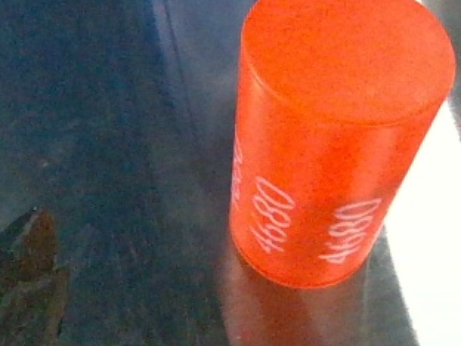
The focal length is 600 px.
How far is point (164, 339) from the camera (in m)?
0.173
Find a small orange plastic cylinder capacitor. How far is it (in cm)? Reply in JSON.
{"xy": [342, 129], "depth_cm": 12.3}
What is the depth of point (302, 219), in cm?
15.2
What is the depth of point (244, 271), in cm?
18.9
